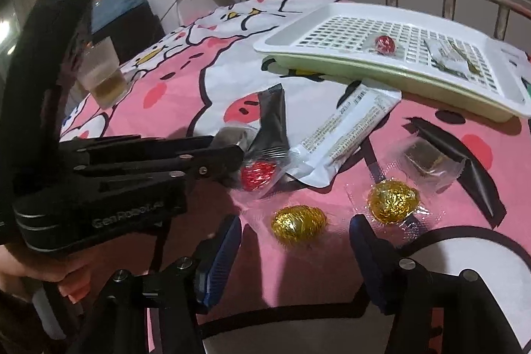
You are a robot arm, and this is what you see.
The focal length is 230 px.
After an up-down flip of the picture, where would the gold candy at 392,200 sit relative to the red candy at 256,173: right or left?
Answer: right
Suppose the picture is mirrored left-to-right. Is the red candy at 256,173 then to the right or left of the gold candy at 392,200?
Answer: right
